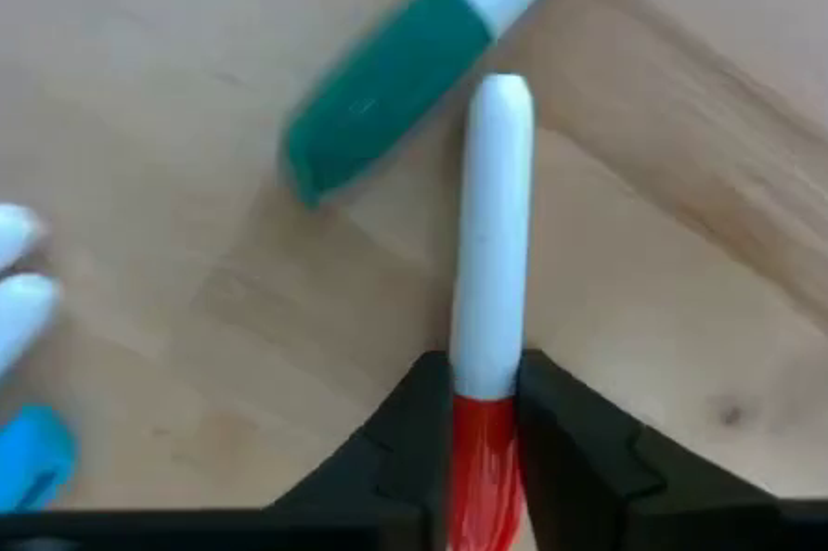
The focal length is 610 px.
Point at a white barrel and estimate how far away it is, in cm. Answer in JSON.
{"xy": [478, 381], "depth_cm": 9.8}
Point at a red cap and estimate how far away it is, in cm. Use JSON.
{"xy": [485, 479], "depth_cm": 10.3}
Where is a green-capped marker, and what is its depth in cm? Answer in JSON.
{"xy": [392, 76], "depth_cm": 8.8}
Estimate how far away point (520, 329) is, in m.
0.099
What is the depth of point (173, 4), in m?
0.091
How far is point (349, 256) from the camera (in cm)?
10.2
